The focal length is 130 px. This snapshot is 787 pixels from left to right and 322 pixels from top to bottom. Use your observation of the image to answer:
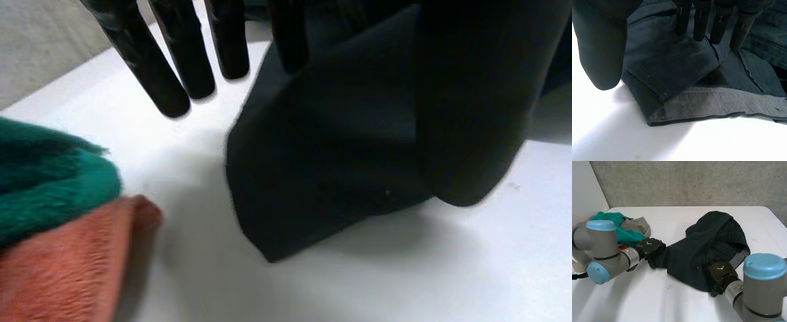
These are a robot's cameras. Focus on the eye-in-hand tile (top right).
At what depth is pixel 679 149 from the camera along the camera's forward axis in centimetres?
18.6

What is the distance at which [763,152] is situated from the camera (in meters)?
0.218
